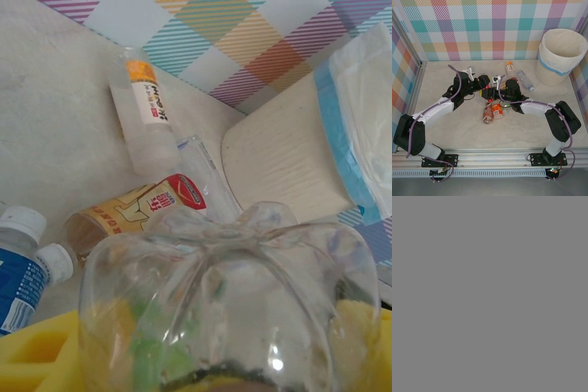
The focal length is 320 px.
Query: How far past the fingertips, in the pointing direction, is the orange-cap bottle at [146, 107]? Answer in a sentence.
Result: The approach-axis offset between the TCP and the orange-cap bottle at [146, 107] is 0.312 metres.
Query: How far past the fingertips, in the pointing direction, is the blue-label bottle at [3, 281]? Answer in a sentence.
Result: The approach-axis offset between the TCP and the blue-label bottle at [3, 281] is 0.081 metres.
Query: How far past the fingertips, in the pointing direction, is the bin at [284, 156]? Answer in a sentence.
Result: The approach-axis offset between the TCP and the bin at [284, 156] is 0.390 metres.
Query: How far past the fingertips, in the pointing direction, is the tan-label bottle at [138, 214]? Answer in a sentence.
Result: The approach-axis offset between the TCP and the tan-label bottle at [138, 214] is 0.187 metres.
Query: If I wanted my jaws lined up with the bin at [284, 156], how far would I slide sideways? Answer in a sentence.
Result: I need to move sideways to line up with the bin at [284, 156], and the move is 0.081 metres to the right.
